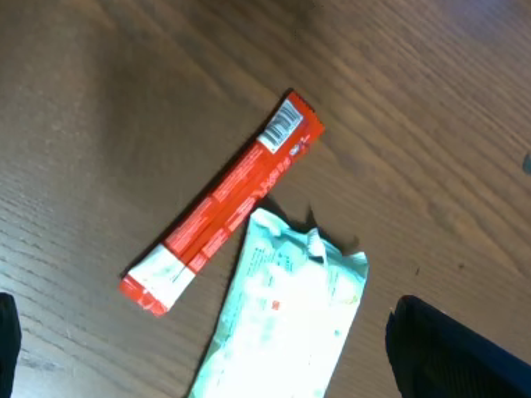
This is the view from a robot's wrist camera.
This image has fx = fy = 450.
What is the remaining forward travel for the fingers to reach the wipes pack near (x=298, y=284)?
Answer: 129 millimetres forward.
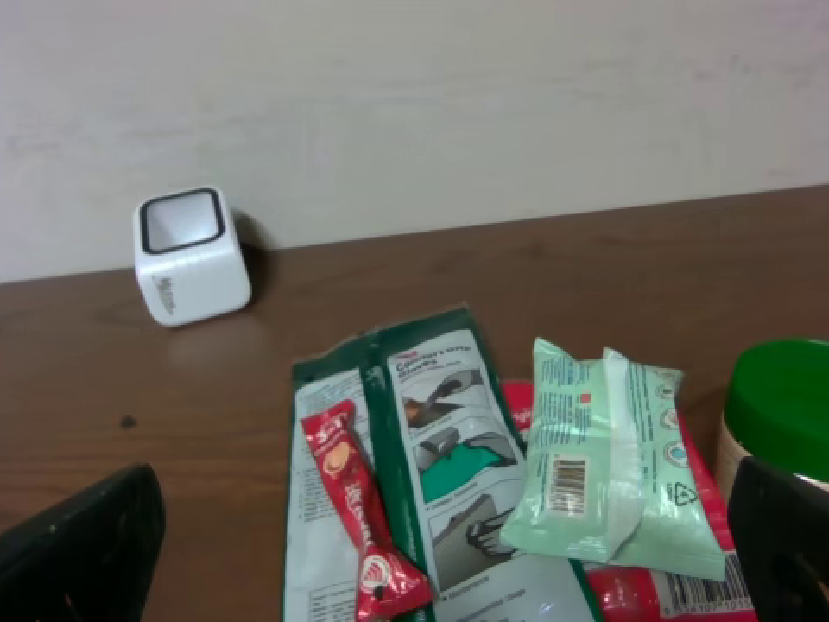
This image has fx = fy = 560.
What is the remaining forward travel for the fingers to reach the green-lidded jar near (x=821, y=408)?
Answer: 113 millimetres forward.
